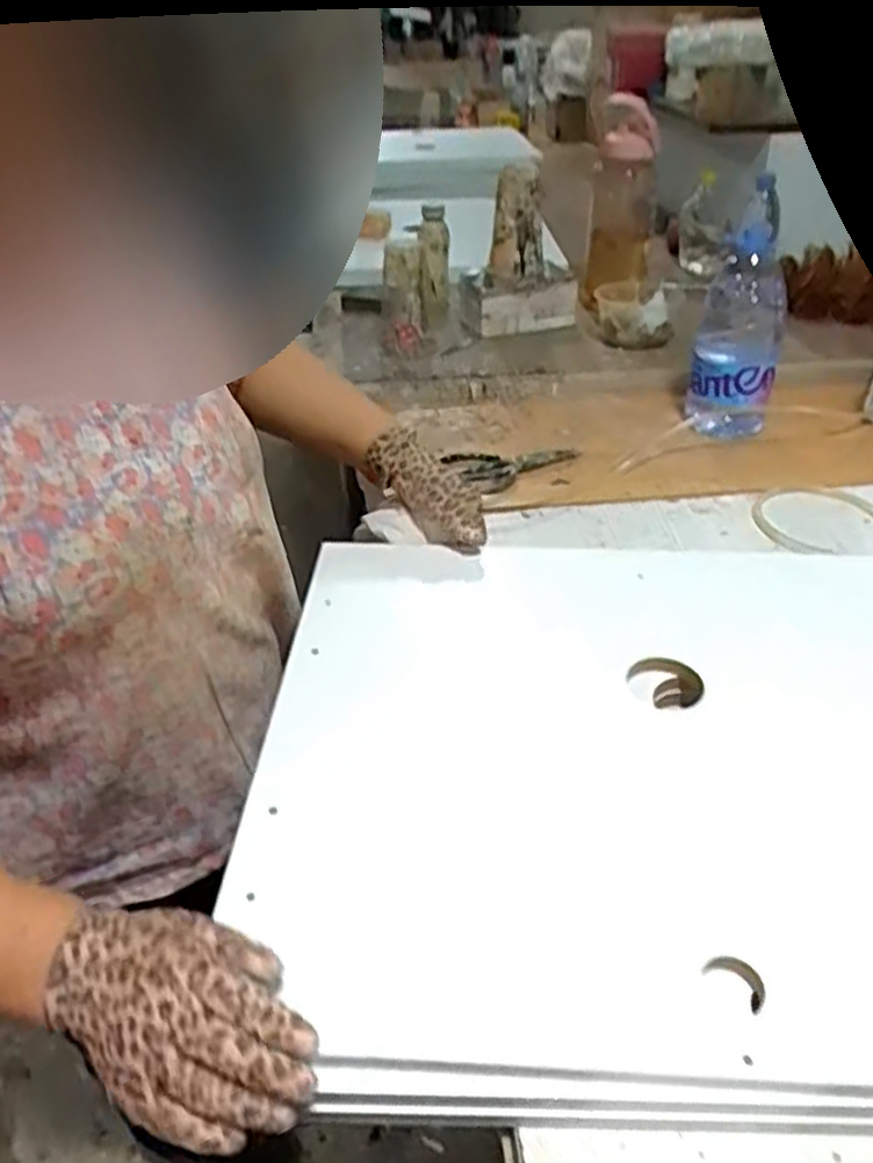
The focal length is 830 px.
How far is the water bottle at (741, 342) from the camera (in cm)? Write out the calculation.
Opposite edges: (760, 220), (719, 438)
True span ~ 28.3 cm
Span in the image = sqrt((760 - 719)**2 + (438 - 220)**2) = 222 px
Depth = focal length * true span / span in the image = 830 * 28.3 / 222 = 105.8 cm
